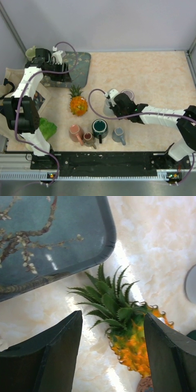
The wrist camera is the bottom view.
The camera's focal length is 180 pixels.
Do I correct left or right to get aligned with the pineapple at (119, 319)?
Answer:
Right
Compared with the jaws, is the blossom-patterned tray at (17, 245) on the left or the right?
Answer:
Left
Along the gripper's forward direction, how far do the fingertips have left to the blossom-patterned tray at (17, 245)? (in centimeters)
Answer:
11.9cm
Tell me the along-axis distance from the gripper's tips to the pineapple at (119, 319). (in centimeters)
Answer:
4.8cm
